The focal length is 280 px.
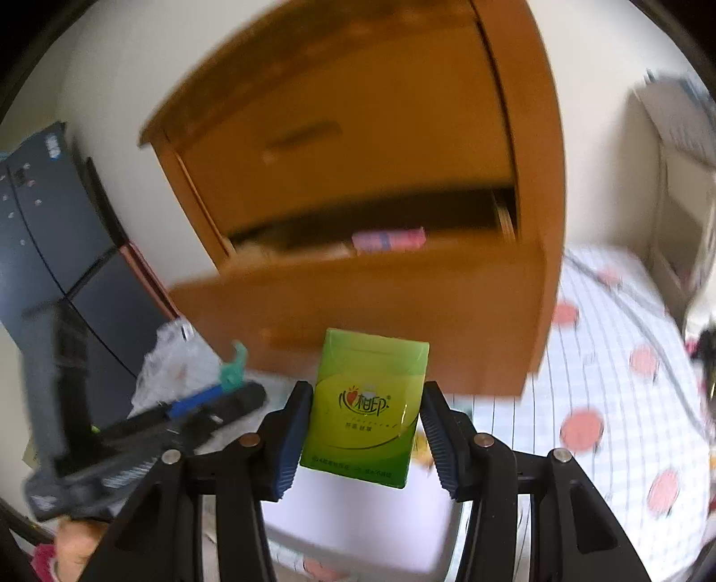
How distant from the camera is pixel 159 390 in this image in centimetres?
57.7

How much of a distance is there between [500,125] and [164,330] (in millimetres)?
921

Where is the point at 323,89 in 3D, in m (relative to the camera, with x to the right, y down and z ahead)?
(-0.033, -0.199, 0.185)

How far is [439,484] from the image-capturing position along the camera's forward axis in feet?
0.917

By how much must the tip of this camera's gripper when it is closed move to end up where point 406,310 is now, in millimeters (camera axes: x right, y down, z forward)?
(28, -39, 51)

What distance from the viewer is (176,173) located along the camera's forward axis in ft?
0.970

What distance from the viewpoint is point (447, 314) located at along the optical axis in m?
0.171

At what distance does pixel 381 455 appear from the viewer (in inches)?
3.99

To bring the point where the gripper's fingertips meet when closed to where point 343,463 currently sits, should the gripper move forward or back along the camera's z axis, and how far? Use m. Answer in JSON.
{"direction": "back", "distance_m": 0.027}

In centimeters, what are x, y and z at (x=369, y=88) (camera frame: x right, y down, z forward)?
(0.7, -18.8, 17.6)

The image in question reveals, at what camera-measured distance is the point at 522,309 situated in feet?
0.479

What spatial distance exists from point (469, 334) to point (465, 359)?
0.029 meters

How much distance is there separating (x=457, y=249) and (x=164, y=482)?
0.161 meters

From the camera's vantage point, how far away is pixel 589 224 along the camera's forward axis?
1.499 feet

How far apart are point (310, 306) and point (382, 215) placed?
0.240 m

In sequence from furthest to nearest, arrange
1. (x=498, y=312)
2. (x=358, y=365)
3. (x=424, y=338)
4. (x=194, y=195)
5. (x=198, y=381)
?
(x=198, y=381), (x=194, y=195), (x=424, y=338), (x=498, y=312), (x=358, y=365)

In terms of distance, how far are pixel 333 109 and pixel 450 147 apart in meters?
0.110

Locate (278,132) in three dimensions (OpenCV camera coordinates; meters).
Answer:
(-0.085, -0.186, 0.231)

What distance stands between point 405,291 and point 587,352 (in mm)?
374

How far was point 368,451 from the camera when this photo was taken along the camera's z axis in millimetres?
102

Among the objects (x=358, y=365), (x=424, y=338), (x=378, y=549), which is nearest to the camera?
(x=358, y=365)

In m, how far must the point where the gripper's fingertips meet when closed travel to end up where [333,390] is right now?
0.022

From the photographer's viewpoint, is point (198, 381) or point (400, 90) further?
point (198, 381)

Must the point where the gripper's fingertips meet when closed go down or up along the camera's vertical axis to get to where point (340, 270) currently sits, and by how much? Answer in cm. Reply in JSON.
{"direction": "up", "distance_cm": 6.4}

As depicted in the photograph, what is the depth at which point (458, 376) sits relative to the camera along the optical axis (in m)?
0.216

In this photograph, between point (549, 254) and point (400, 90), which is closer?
point (400, 90)
